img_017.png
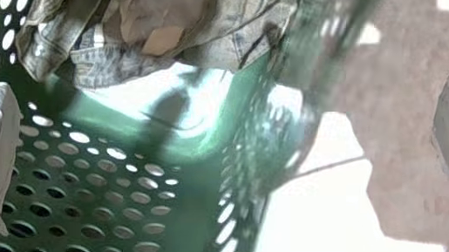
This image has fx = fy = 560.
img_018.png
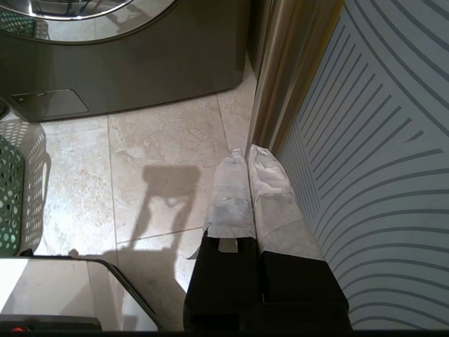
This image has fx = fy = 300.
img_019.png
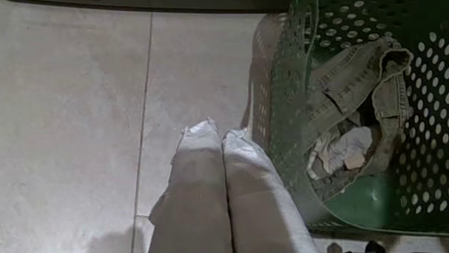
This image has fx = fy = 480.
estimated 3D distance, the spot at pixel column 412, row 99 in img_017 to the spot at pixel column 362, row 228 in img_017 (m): 0.135
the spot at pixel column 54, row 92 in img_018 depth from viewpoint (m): 0.795
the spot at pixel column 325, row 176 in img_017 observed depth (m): 0.561
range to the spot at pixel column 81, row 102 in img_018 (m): 0.855
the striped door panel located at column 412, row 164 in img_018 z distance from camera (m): 0.192
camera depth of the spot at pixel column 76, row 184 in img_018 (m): 0.860
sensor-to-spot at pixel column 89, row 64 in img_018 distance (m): 0.726
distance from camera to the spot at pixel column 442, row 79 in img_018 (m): 0.160
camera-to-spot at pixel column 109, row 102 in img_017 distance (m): 0.562
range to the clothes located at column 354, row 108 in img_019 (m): 0.846
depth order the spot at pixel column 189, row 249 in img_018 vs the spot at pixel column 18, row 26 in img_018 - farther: spot at pixel column 189, row 249 in img_018
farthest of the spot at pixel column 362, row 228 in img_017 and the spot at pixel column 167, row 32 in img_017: spot at pixel column 362, row 228 in img_017
